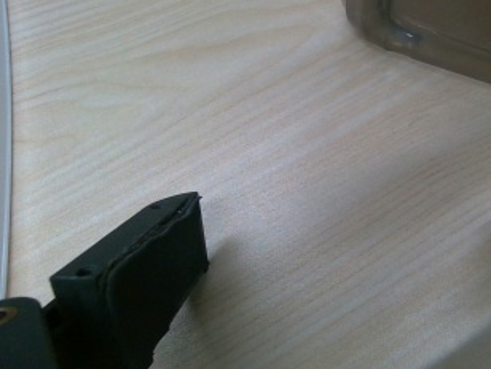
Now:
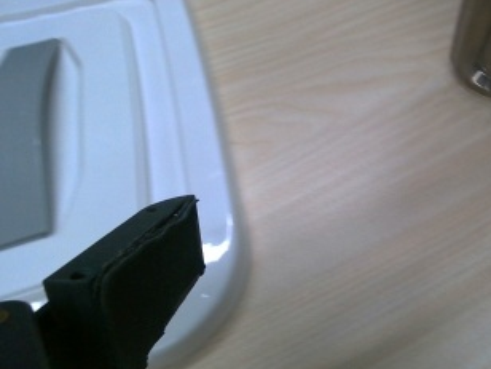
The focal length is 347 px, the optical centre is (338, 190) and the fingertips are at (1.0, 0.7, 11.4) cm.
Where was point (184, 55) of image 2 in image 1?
out of view
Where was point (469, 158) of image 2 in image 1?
[366, 141]
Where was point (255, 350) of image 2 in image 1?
out of view
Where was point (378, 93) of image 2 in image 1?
[244, 57]
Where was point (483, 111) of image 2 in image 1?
[390, 72]
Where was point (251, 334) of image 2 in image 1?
out of view
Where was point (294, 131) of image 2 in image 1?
[114, 119]
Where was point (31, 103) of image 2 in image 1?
out of view
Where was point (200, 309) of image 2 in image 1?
out of view
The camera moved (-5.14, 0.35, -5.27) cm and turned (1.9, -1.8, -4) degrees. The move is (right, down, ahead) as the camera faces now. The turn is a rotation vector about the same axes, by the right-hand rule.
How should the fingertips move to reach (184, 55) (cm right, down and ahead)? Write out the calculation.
Same point in image 1: out of view, so can't triangulate
Depth by eye ≈ 19.7 cm
Right of the camera = (x - centre x) * depth / focal length = (184 - 338) * 19.7 / 347 = -8.7 cm
Down from the camera = (y - centre y) * depth / focal length = (55 - 190) * 19.7 / 347 = -7.7 cm
From the fingertips = (right, down, depth) - fingertips = (-8.7, -7.7, 19.7) - (1.0, 0.7, 11.4) = (-9.7, -8.4, 8.3) cm
Would closing now pinch that exact spot? no
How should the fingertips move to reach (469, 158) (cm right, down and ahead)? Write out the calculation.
Same point in image 1: (366, 141)
Lens distortion: small
Corrected for the turn = (366, 141) rotated by (-1.9, 1.8, 4) degrees = (380, 155)
Shift in x = 380 - 469 = -89 px
Pixels from centre = 380 - 338 = 42 px
Depth = (focal length * move right - pixels from centre * move ahead) / shift = (347 * (-5.14) - 42 * (-5.27)) / (-89) = (-1783.58 - (-221.34)) / (-89) = -1562.24 / (-89) = 17.6 cm
Right of the camera = (x - centre x) * depth / focal length = (469 - 338) * 17.6 / 347 = 6.6 cm
Down from the camera = (y - centre y) * depth / focal length = (158 - 190) * 17.6 / 347 = -1.6 cm
From the fingertips = (right, down, depth) - fingertips = (6.6, -1.6, 17.6) - (1.0, 0.7, 11.4) = (5.6, -2.3, 6.2) cm
Would closing now pinch that exact spot? no
